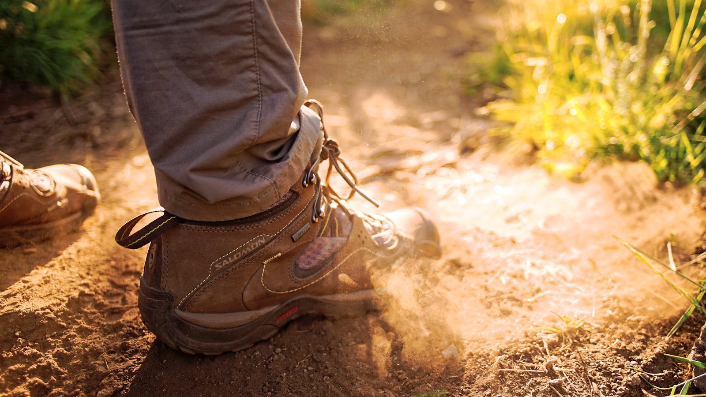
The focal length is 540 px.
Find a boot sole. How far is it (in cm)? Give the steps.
Position in the image: (242, 333)
Edges: (148, 326), (377, 307)
Size in the image = √((377 − 148)² + (326 − 307)²) = 230 px
Real size ≈ 20.7 cm
Distance from the camera = focal length × real size ÷ size in the image = 540 × 20.7 ÷ 230 = 48.6 cm
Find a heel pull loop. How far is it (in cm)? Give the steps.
Position in the image: (145, 230)
Edges: (115, 241), (175, 216)
Size in the image = √((175 − 115)² + (241 − 216)²) = 65 px
Real size ≈ 5.5 cm
Distance from the camera = focal length × real size ÷ size in the image = 540 × 5.5 ÷ 65 = 45.7 cm
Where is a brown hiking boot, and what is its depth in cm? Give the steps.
Position in the image: (271, 264)
Edges: (138, 303), (432, 224)
Size in the image = √((432 − 138)² + (303 − 224)²) = 304 px
Real size ≈ 27.7 cm
Distance from the camera = focal length × real size ÷ size in the image = 540 × 27.7 ÷ 304 = 49.2 cm
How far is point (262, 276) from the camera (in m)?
0.50
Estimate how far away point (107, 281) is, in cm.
56.0
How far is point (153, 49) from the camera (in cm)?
38.1
